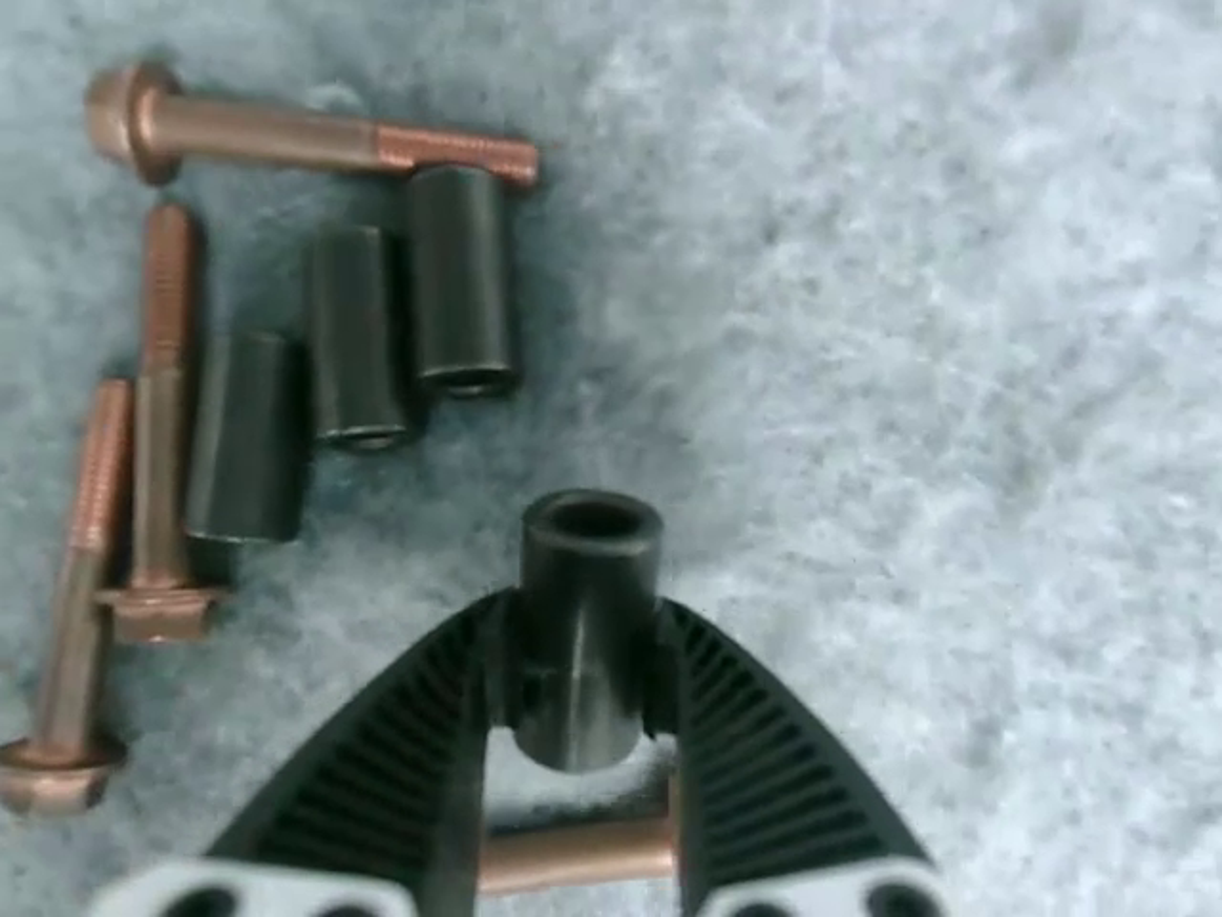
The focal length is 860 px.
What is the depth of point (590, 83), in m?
0.15
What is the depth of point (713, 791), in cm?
9.0
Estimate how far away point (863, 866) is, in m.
0.08
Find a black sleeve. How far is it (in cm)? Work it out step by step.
Position in the image: (590, 572)
Opposite edges: (562, 770), (597, 491)
Span in the image = sqrt((597 - 562)**2 + (770 - 491)**2) = 281 px
Real span ~ 3.8 cm
Depth = focal length * real span / span in the image = 860 * 3.8 / 281 = 11.6 cm
